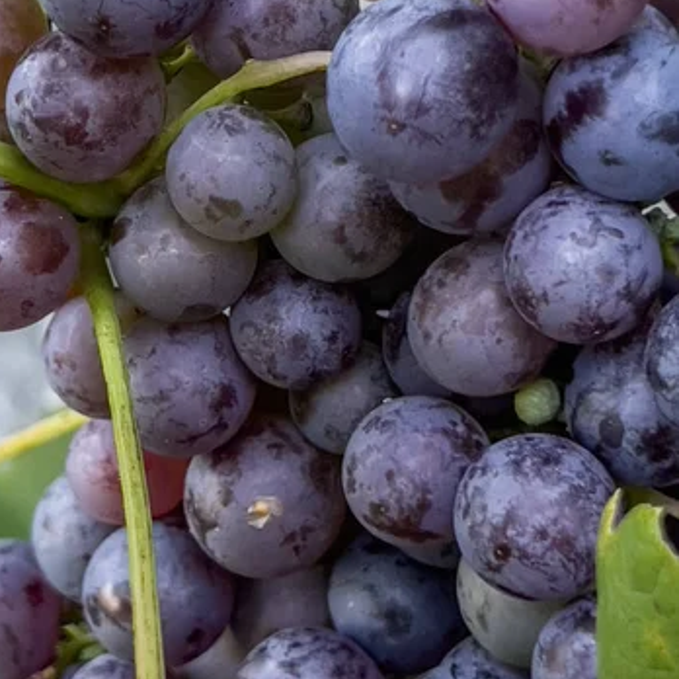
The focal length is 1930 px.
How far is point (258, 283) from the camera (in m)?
0.21
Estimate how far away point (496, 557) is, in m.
0.18
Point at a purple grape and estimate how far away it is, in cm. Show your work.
Position in the image: (422, 86)
Edge pixels: (348, 153), (494, 22)
Size in pixels = √((494 - 348)² + (153 - 22)²) = 196 px
Real size ≈ 1.8 cm
Depth = focal length · real size / size in pixels = 1930 · 1.8 / 196 = 17.7 cm
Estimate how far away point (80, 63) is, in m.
0.19
